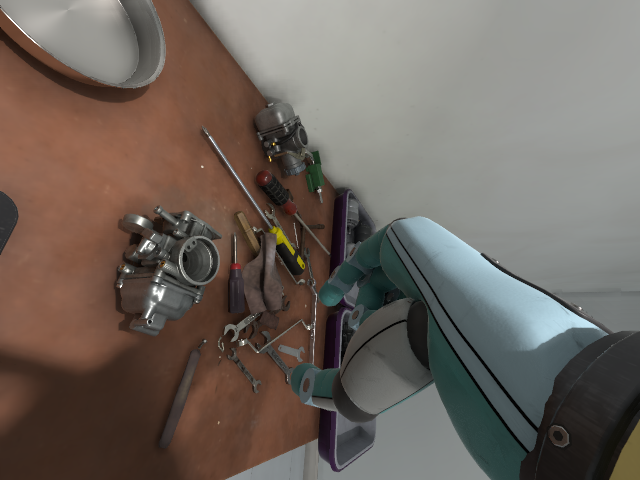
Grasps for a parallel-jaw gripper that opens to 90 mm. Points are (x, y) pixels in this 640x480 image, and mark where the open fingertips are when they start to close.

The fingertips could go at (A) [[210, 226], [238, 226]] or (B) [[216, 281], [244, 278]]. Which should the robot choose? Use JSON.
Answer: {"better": "B", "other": "misses"}

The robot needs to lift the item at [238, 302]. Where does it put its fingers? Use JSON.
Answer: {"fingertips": [[217, 277], [243, 277]]}

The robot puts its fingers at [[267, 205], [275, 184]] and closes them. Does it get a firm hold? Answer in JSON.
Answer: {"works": true}

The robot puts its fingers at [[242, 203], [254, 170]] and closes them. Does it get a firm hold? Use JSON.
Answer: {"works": false, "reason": "finger_hits_object"}

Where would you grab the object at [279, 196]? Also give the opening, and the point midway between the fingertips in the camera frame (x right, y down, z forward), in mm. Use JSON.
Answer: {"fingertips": [[257, 197], [263, 167]], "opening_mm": 62, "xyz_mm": [-104, -102, 504]}

